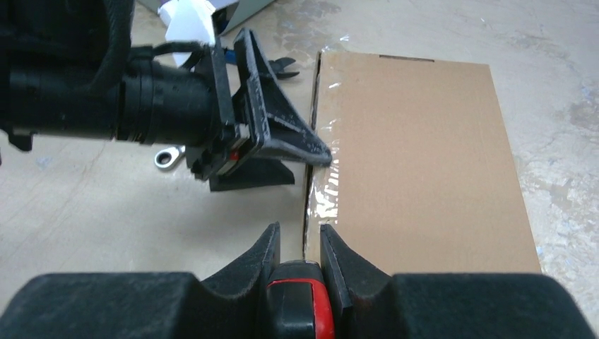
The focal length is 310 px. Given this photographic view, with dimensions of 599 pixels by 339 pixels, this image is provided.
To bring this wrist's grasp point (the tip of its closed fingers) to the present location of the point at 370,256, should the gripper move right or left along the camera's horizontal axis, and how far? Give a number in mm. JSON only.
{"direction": "right", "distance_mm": 51}

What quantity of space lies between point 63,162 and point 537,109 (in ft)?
1.843

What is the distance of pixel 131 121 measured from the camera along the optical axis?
0.190 meters

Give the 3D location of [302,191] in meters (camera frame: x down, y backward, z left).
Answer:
(0.017, -0.291, 0.002)

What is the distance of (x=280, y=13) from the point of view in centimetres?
44.5

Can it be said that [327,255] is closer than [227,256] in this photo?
Yes

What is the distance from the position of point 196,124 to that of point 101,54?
0.066 metres

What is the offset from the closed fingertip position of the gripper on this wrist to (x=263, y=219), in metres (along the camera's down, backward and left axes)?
(0.019, -0.156, 0.040)

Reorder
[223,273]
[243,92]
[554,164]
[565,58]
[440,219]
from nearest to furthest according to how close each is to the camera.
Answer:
[223,273] < [243,92] < [440,219] < [554,164] < [565,58]

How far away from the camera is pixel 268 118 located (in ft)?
0.707

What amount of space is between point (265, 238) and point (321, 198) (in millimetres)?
127

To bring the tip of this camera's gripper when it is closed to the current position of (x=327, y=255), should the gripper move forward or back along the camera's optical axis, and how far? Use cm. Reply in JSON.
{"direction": "back", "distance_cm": 4.1}

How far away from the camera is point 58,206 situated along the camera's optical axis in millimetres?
301

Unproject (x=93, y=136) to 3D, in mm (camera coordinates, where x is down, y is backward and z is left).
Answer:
(-23, -188, 131)

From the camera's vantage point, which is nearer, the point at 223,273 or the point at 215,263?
the point at 223,273

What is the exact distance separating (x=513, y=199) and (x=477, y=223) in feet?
0.147

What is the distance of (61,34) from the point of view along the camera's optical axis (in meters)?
0.153

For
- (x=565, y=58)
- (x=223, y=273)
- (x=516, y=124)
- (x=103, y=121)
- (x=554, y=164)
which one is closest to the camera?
(x=223, y=273)

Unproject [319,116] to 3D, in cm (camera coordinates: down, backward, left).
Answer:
(-5.3, -28.7, -1.3)

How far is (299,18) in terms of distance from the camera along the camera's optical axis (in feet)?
1.455

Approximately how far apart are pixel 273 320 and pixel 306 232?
166 mm

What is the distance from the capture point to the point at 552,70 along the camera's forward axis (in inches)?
16.57

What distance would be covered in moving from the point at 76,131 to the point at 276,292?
168 millimetres

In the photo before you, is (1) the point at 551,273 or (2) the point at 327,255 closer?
(2) the point at 327,255

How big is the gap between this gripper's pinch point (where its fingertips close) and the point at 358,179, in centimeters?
12.4

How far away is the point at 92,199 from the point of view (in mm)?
305

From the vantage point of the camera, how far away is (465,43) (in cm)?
43.6
